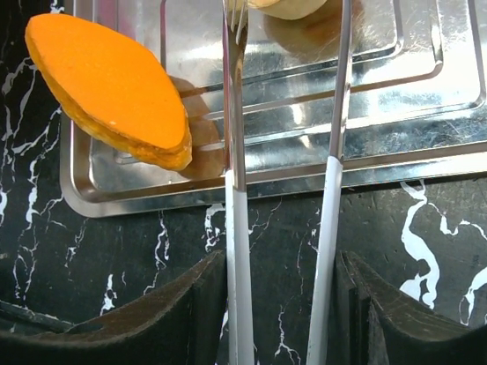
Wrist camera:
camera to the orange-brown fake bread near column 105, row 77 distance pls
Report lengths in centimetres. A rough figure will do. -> 24 centimetres
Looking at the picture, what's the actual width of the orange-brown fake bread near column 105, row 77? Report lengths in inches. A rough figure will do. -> 3 inches
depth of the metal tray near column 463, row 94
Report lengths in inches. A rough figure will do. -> 9 inches
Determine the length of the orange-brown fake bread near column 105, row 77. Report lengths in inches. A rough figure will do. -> 5 inches
